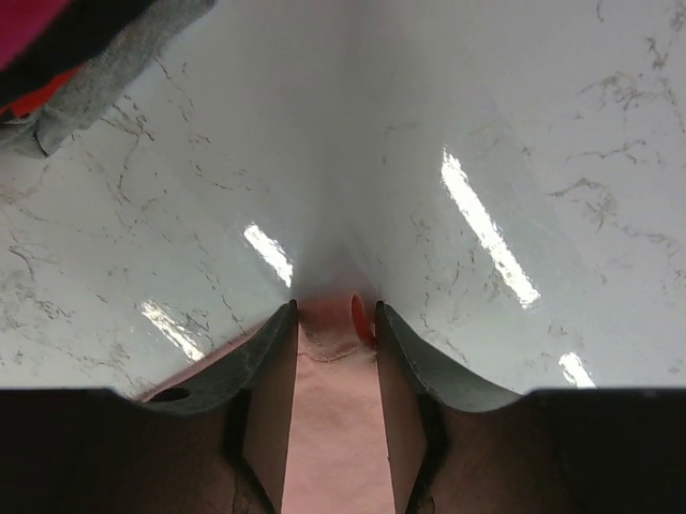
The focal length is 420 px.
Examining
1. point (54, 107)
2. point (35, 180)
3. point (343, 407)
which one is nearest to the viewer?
point (54, 107)

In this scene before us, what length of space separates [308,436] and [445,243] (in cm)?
10.4

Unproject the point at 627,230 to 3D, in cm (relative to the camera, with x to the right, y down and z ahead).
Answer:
(9.2, -0.9, 13.2)

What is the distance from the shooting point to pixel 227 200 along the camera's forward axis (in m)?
0.140

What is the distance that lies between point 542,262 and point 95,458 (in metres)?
0.138

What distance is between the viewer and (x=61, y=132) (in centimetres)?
12.7

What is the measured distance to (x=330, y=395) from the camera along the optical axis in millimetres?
170

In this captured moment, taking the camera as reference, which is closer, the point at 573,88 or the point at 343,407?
the point at 573,88

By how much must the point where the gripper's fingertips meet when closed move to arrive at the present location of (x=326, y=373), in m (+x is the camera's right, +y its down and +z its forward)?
(-0.004, 0.025, 0.017)

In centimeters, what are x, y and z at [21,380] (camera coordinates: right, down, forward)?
(-14.0, 5.4, 18.1)

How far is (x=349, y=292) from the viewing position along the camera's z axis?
5.90 inches

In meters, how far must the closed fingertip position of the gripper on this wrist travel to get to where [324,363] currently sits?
0.025

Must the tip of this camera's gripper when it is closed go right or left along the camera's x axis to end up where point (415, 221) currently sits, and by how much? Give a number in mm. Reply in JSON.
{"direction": "right", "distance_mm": 26}

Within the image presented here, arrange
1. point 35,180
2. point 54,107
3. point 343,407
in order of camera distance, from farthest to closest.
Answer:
point 343,407 > point 35,180 > point 54,107

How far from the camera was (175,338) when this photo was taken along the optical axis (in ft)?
0.542

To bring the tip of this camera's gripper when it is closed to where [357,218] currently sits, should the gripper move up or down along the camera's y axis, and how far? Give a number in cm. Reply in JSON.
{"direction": "up", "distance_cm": 3.4}

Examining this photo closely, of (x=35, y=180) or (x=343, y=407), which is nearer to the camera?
(x=35, y=180)

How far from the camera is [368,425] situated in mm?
175

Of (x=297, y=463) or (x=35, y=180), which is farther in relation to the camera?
(x=297, y=463)

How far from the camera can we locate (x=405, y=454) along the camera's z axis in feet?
0.266

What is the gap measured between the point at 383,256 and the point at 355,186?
26 millimetres

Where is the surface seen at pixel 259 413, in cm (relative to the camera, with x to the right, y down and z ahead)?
(-1.5, 2.9, 7.8)

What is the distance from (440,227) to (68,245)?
5.25 inches

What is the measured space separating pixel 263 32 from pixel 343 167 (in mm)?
45

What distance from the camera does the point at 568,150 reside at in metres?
0.124

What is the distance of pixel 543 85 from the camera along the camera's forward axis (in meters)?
0.118

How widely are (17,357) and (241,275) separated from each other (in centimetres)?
11.1
